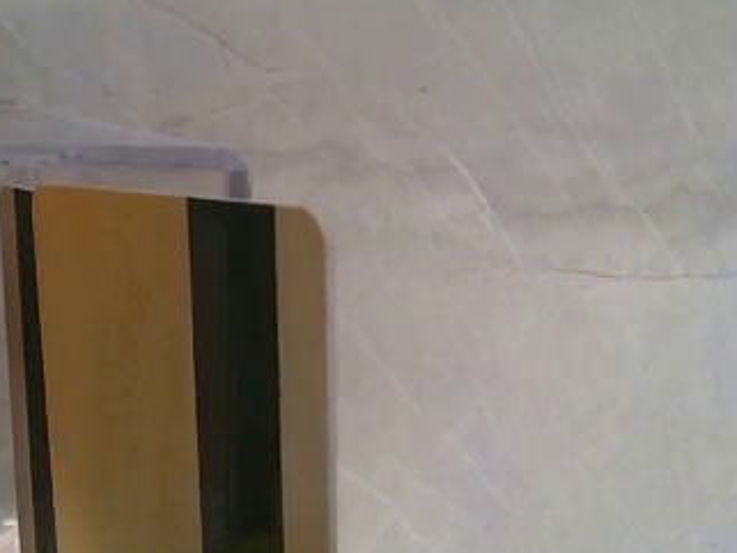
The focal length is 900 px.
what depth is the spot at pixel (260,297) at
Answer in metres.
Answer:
0.076m
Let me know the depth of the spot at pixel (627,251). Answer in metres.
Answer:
0.188m
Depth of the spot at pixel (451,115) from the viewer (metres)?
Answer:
0.169m
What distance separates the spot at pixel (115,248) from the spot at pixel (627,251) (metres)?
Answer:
0.125m
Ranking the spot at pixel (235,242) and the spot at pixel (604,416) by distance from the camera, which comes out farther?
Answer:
The spot at pixel (604,416)
